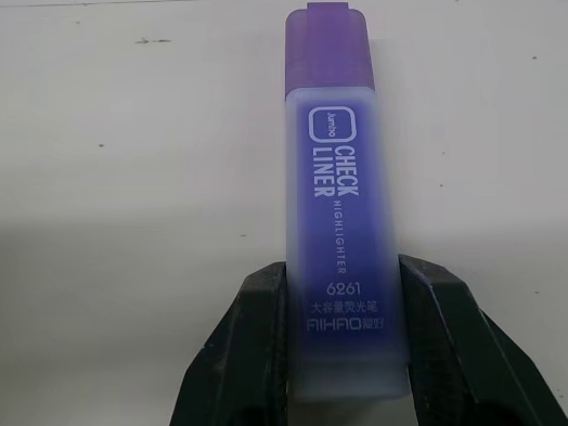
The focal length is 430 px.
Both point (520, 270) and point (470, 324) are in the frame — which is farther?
point (520, 270)

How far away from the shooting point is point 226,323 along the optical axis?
0.070 m

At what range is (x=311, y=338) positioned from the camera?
3.24 inches

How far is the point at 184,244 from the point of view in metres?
0.115

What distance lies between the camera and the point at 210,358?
0.215 ft

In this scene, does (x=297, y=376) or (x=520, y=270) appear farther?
(x=520, y=270)

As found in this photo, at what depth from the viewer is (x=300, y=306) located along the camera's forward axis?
3.34 inches

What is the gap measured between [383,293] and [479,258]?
0.042 metres

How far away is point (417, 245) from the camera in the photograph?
4.48 inches

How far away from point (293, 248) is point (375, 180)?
0.082 ft

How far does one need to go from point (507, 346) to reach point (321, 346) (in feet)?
0.109

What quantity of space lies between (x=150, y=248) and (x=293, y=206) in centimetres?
4.3

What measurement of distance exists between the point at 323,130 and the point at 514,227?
0.201 feet

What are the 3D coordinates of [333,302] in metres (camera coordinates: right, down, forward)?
(0.010, 0.018, 0.085)

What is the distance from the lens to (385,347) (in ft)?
0.264

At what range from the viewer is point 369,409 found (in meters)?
0.092

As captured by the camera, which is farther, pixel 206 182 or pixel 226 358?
pixel 206 182

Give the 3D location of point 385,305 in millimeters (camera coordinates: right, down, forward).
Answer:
(20, 19, 84)

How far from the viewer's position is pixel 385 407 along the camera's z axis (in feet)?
0.301

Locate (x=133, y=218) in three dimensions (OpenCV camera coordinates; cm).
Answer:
(-4.1, 0.2, 11.9)
